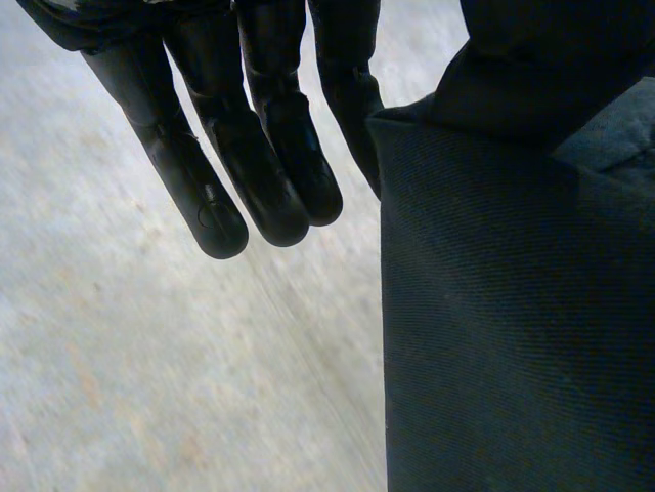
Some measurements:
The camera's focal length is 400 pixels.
Point (163, 340) or point (425, 46): which one is nearer the camera? Reply in plain English. point (163, 340)
Point (107, 400): more than 0.4 meters from the lens or not? Answer yes or no. Yes
Checking: how far is point (27, 443) from my camera right now? Reply in plain English. Roughly 0.631 meters from the viewpoint.
Depth to point (221, 313), please. Reply in plain English. It's about 0.758 meters away.
Work out how far point (99, 406) is from the camera's viewpoint. Reply in plain English. The depth is 0.667 meters.
Next, the distance between point (221, 313) and point (99, 406). Reply in plain English. ~0.248 meters
From where this photo was taken, how far away is point (33, 346)? Reply in plain English. About 0.676 meters.
